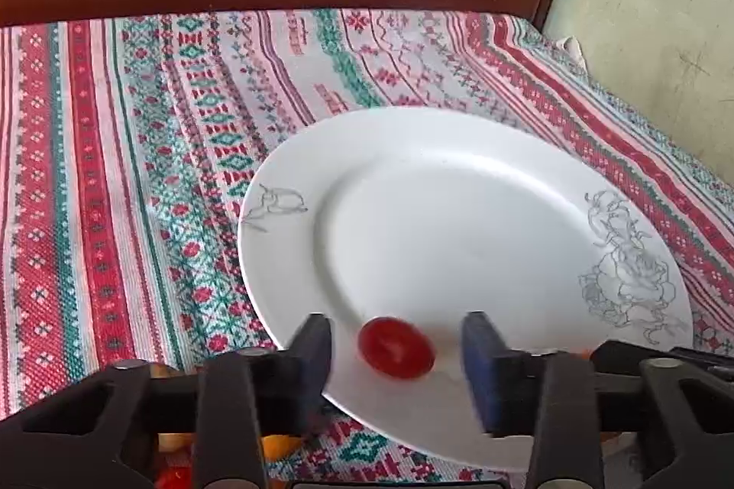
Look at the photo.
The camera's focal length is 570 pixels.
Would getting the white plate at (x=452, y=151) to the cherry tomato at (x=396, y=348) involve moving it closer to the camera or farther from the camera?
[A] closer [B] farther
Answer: A
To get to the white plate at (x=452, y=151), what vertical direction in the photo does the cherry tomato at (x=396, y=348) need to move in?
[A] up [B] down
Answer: A
